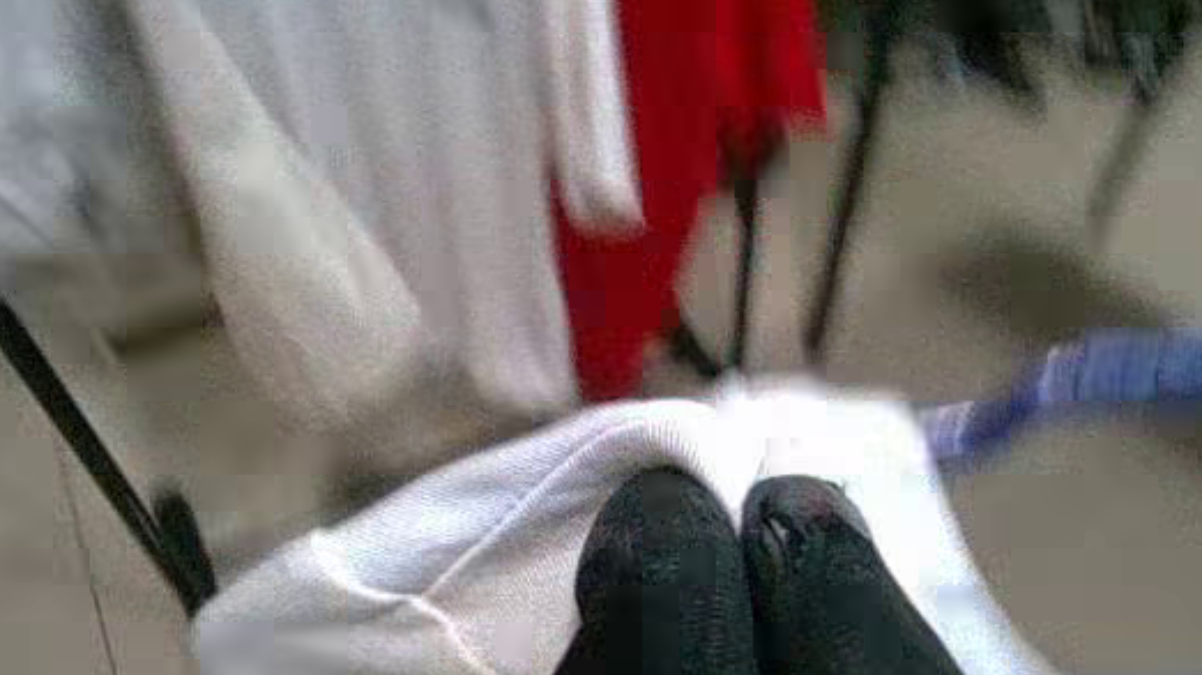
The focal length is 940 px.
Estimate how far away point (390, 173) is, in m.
0.67
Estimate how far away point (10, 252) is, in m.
0.49
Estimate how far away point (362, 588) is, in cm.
12.2
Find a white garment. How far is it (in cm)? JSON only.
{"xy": [383, 58], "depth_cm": 62.3}
